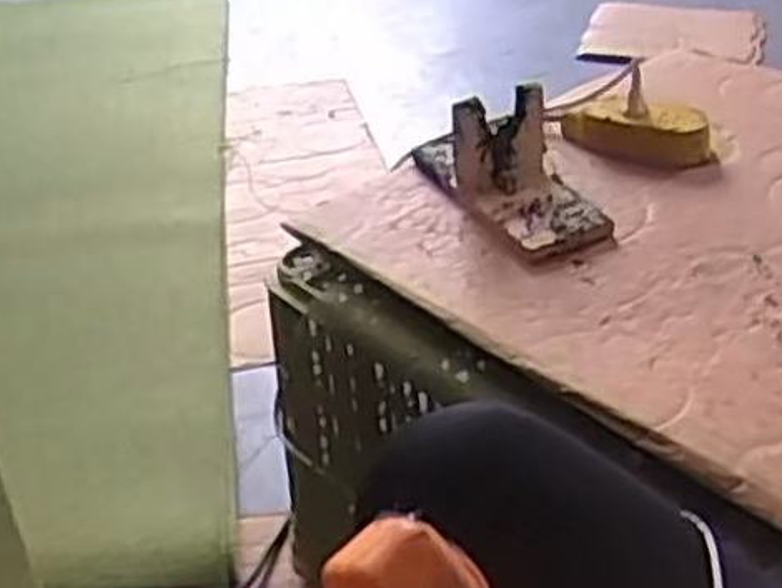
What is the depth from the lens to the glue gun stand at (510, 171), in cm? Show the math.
Opposite edges: (461, 100), (545, 259)
Actual span parallel to the image plane ≈ 14.8 cm
Span in pixels = √((545 - 461)² + (259 - 100)²) = 180 px
Focal length ≈ 1140 px
Depth = focal length · actual span / span in pixels = 1140 · 14.8 / 180 = 93.7 cm
